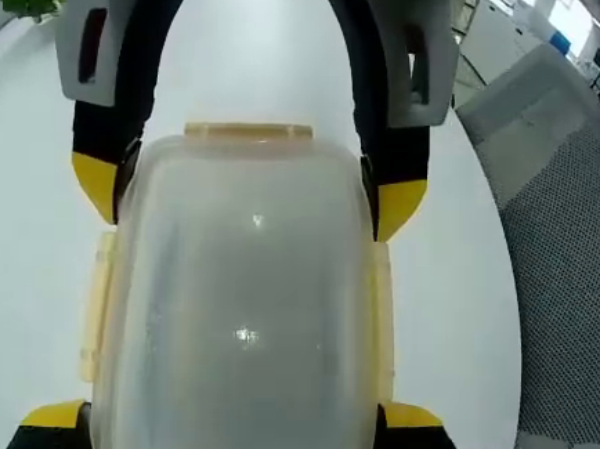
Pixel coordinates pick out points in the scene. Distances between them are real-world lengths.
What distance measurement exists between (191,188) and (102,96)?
0.079m

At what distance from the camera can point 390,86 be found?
0.083 m

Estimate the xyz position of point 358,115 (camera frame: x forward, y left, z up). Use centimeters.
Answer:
(10.1, -2.3, 4.0)

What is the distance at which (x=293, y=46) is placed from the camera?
30.3cm

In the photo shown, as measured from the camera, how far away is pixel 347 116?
0.821 feet

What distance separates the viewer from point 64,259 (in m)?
0.157

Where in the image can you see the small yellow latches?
(98,307)

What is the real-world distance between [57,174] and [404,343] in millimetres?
300

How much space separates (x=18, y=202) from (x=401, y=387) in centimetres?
33.8

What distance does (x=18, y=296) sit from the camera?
0.137 meters

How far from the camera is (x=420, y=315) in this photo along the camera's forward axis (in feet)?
0.580

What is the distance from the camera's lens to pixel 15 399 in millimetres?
102

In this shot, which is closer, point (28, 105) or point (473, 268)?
point (473, 268)

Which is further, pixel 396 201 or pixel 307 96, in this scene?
pixel 307 96

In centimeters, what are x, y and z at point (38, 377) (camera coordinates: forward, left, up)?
(11.6, 17.2, -9.8)

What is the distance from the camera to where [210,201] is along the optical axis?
5.87 inches

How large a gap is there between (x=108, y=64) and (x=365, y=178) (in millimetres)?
103

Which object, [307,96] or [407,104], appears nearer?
[407,104]

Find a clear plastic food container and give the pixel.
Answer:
[242,335]
